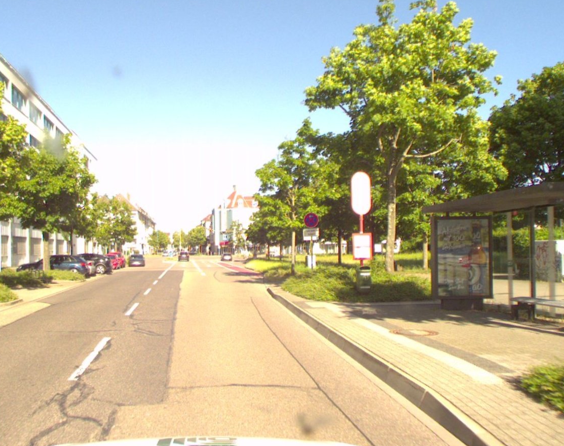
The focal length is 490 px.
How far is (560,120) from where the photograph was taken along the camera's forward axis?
92.2 ft

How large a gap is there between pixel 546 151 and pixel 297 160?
12.5 meters

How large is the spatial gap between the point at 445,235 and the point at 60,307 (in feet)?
32.3

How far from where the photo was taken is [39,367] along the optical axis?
5944mm

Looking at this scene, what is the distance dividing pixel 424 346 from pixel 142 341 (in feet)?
14.2

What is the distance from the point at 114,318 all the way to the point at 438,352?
679 cm

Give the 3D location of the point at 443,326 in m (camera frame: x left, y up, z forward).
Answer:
(-2.73, -1.82, 9.30)

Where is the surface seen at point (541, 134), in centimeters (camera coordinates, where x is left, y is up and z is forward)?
(-1265, 429, 2808)

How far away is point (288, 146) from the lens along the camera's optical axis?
27.5 meters

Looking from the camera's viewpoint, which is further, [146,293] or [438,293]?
[146,293]

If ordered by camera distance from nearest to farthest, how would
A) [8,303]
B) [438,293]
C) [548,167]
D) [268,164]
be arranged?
[438,293]
[8,303]
[268,164]
[548,167]

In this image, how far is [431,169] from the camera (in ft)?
97.8

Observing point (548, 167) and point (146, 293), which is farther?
point (548, 167)

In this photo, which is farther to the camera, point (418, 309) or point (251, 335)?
point (418, 309)

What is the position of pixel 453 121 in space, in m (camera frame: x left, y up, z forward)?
(-4.20, 2.54, 13.88)

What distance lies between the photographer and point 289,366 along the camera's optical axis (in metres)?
6.55

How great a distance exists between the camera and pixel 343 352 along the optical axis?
781cm

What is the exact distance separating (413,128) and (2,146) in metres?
12.9

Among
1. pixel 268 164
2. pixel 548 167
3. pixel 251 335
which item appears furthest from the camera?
pixel 548 167

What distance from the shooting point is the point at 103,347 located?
7280 millimetres

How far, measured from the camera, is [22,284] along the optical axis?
2034 cm

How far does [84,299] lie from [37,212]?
10948 mm

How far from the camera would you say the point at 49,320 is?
33.3 feet
